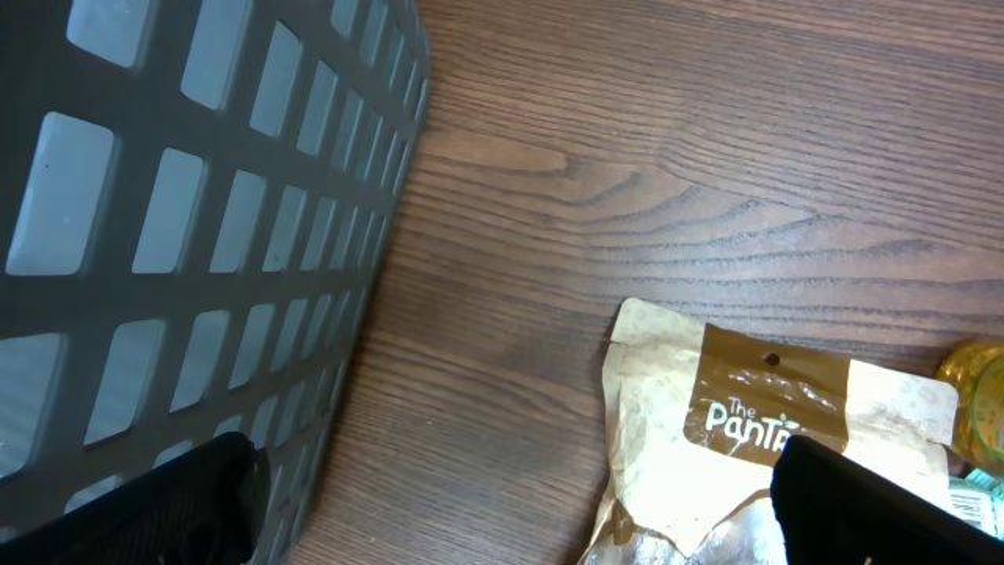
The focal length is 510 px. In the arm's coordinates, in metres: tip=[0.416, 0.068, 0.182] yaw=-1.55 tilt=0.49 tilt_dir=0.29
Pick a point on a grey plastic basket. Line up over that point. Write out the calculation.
Grey plastic basket: pixel (214, 118)
Spot straight below the gripper: (549, 351)
Error right in the picture ≈ -0.073 m
Error up in the picture ≈ 0.074 m
Picture right, in the arm's axes = (cos(yaw), sin(yaw)) = (cos(-1.55), sin(-1.55)) = (0.021, -1.000)
Picture up, in the arm's axes = (-sin(yaw), cos(yaw)) = (1.000, 0.021)
Move = error right * picture right + error up * picture up = -0.073 * (0.021, -1.000) + 0.074 * (1.000, 0.021) = (0.072, 0.075) m
Goal = tip + move = (0.416, 0.068) + (0.072, 0.075) = (0.488, 0.143) m
Length of the move = sqrt(0.072^2 + 0.075^2) = 0.104 m
Lined up before moving (within 0.02 m)? 0.104 >= 0.02, so no
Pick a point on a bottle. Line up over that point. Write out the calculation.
Bottle: pixel (970, 369)
Spot straight below the gripper: (549, 351)
Error right in the picture ≈ 0.193 m
Error up in the picture ≈ -0.001 m
Picture right, in the arm's axes = (cos(yaw), sin(yaw)) = (cos(-1.55), sin(-1.55)) = (0.021, -1.000)
Picture up, in the arm's axes = (-sin(yaw), cos(yaw)) = (1.000, 0.021)
Move = error right * picture right + error up * picture up = 0.193 * (0.021, -1.000) + (-0.001) * (1.000, 0.021) = (0.003, -0.193) m
Goal = tip + move = (0.416, 0.068) + (0.003, -0.193) = (0.419, -0.125) m
Length of the move = sqrt(0.003^2 + (-0.193)^2) = 0.193 m
Lined up before moving (within 0.02 m)? 0.193 >= 0.02, so no
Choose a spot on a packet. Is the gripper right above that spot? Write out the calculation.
Packet: pixel (712, 393)
Spot straight below the gripper: (549, 351)
Error right in the picture ≈ 0.079 m
Error up in the picture ≈ -0.015 m
Picture right, in the arm's axes = (cos(yaw), sin(yaw)) = (cos(-1.55), sin(-1.55)) = (0.021, -1.000)
Picture up, in the arm's axes = (-sin(yaw), cos(yaw)) = (1.000, 0.021)
Move = error right * picture right + error up * picture up = 0.079 * (0.021, -1.000) + (-0.015) * (1.000, 0.021) = (-0.013, -0.079) m
Goal = tip + move = (0.416, 0.068) + (-0.013, -0.079) = (0.403, -0.011) m
Length of the move = sqrt((-0.013)^2 + (-0.079)^2) = 0.080 m
Lined up (within 0.02 m)? 0.080 >= 0.02, so no
